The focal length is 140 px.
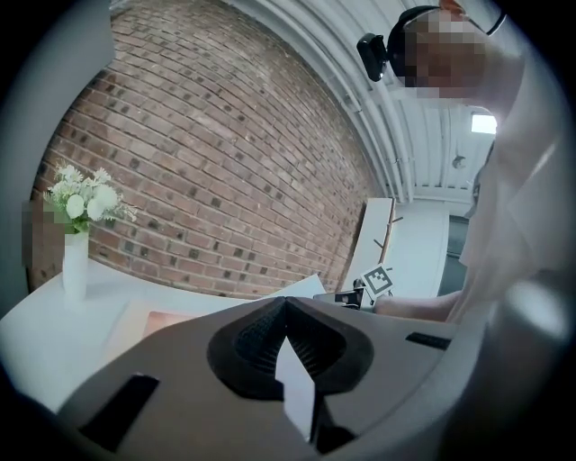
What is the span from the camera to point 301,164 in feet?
2.63

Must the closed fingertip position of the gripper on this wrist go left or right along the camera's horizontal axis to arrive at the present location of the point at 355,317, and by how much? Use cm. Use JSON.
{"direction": "right", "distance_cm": 3.1}

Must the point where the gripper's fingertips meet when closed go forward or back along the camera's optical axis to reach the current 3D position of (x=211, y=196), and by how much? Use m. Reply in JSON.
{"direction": "forward", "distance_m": 0.417}

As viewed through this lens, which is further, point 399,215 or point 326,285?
point 399,215

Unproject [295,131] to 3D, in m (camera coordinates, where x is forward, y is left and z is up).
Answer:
(0.739, -0.067, 0.626)

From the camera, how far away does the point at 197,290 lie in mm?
532

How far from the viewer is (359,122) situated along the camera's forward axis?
118.0 centimetres

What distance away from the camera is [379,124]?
102.1 centimetres

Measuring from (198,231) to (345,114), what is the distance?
1648 mm

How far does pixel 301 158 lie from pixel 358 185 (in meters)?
0.89

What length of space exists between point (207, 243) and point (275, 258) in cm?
38.7

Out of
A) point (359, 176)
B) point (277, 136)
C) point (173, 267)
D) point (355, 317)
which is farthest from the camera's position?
point (359, 176)

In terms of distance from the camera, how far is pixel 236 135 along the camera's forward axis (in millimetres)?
540

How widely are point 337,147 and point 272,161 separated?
0.72 meters

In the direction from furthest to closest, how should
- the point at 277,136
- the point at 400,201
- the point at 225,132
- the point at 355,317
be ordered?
the point at 400,201
the point at 277,136
the point at 225,132
the point at 355,317

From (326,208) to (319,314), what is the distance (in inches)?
39.90

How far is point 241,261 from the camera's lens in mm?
657

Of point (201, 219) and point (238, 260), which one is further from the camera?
point (238, 260)

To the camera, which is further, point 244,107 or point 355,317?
point 244,107

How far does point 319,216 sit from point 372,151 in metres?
1.41

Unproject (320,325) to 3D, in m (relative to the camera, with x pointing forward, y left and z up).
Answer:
(0.064, -0.020, -0.052)

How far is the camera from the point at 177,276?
1.561 ft

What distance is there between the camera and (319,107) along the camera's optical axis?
0.84 metres

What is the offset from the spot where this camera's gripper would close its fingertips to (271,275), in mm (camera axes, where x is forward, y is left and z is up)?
(672, 89, -210)

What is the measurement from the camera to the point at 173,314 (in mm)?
269

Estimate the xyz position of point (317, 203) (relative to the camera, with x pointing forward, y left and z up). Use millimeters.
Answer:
(944, -230, 192)

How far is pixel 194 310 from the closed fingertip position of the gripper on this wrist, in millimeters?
517
